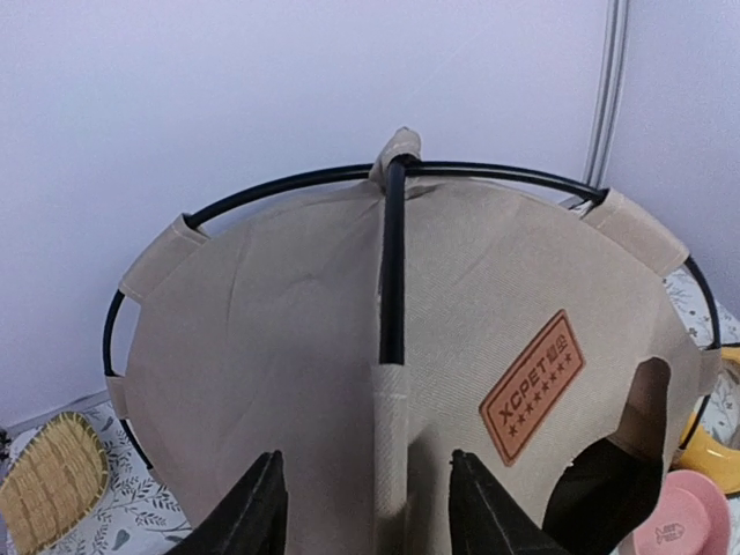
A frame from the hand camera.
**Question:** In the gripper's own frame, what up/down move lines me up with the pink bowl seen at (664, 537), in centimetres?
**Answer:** Down: 26.3cm

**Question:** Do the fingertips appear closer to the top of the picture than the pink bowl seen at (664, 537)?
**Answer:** Yes

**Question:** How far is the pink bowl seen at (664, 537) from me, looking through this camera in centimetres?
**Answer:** ~25.4cm

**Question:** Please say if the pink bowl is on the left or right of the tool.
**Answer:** Right

